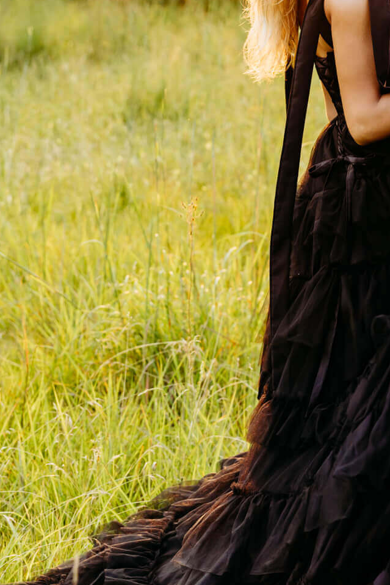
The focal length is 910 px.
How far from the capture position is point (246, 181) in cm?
466

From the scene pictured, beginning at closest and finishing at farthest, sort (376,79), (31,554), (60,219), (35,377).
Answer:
(376,79) < (31,554) < (35,377) < (60,219)

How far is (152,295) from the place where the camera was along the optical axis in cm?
336

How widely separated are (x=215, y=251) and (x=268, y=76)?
1.16 meters

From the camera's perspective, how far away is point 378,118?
2142 mm

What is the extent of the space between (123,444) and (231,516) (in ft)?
2.00

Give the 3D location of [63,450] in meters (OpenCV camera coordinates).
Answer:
(-0.40, 0.48, 2.88)

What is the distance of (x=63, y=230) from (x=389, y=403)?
228 centimetres

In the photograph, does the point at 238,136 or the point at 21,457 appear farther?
the point at 238,136

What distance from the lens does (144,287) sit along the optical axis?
343 centimetres

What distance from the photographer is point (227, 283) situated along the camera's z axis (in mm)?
3625

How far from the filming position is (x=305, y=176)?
2.52 metres

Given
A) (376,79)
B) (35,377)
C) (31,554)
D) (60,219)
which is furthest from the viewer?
(60,219)

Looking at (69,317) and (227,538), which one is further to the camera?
(69,317)

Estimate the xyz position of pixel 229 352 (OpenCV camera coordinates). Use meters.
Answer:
(0.13, 0.22, 3.34)

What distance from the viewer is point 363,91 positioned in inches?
84.4

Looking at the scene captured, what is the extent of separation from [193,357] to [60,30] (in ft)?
21.8

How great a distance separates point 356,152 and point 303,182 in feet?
0.85

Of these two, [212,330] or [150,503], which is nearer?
[150,503]

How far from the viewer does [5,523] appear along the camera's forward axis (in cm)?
271

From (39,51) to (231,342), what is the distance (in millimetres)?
5980

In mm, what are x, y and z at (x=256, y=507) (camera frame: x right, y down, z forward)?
(157, 538, 2342)

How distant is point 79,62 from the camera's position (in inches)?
317
